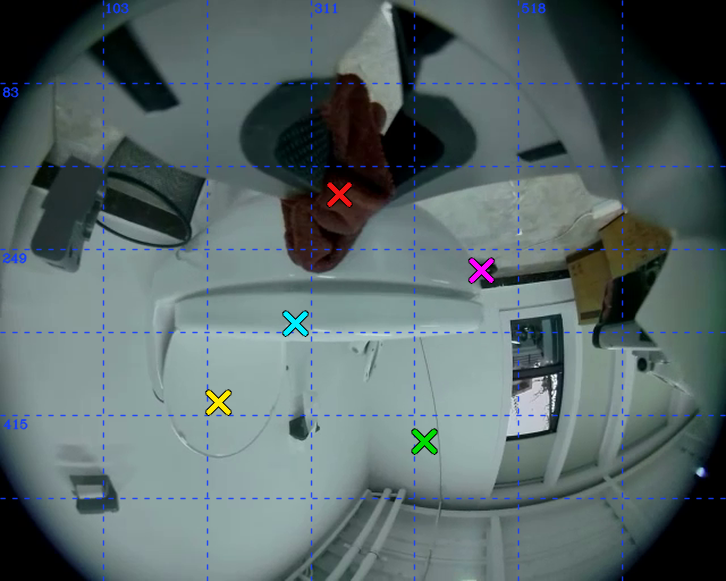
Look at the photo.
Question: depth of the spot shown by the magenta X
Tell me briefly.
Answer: About 1.224 m from the camera.

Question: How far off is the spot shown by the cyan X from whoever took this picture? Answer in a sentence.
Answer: That's 0.101 m.

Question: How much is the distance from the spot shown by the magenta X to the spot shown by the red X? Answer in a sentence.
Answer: My estimate is 1.553 m.

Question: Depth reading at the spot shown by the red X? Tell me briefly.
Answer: Estimated at 0.080 m.

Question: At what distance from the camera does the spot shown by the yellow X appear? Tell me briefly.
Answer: 0.320 m.

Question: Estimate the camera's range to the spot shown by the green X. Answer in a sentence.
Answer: The spot shown by the green X sits about 1.439 m away.

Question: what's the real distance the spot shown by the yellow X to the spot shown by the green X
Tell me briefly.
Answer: 2.079 m or so.

